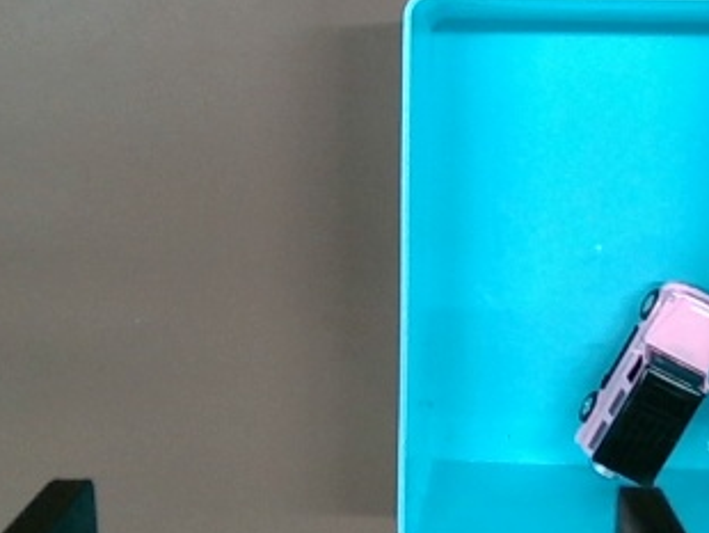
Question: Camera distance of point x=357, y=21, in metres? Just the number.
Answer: 0.55

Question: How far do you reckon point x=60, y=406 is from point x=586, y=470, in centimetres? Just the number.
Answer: 37

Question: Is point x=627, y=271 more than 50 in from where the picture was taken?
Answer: no

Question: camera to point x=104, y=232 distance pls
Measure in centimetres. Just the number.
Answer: 61

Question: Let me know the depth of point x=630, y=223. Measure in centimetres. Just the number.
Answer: 56

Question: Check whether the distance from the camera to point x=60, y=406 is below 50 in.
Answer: yes

